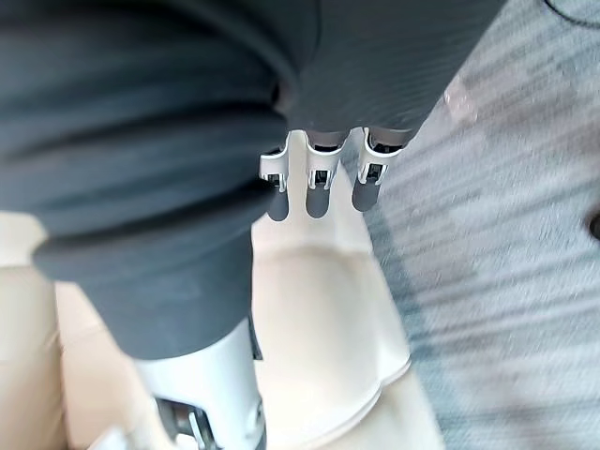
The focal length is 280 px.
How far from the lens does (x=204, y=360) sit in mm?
67

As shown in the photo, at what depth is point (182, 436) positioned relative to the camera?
7.2 cm

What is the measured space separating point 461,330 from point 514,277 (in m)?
0.123

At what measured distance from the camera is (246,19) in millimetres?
45

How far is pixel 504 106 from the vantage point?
478 mm

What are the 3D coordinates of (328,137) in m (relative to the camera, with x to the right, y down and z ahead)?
(0.018, -0.048, 0.136)

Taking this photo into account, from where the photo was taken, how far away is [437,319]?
521 mm

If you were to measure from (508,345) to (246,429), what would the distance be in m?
0.548

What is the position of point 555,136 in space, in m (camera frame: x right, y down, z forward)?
(0.415, -0.159, 0.440)

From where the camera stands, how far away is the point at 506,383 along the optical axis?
46.4 cm

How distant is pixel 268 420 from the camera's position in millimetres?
254

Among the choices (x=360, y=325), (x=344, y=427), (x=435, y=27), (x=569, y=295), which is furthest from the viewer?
(x=569, y=295)

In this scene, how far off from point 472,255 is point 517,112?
0.250 meters

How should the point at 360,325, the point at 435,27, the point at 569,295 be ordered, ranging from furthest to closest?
the point at 569,295 → the point at 360,325 → the point at 435,27

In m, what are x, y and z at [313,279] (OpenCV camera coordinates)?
(0.023, 0.046, 0.306)

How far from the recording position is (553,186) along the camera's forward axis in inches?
17.25

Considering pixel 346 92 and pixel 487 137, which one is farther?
pixel 487 137

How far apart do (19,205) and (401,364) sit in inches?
18.80

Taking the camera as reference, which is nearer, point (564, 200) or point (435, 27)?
point (435, 27)

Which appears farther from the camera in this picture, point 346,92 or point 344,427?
point 344,427

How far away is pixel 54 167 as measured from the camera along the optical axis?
42mm

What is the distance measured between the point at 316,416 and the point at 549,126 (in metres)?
0.550

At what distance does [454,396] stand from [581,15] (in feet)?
2.173
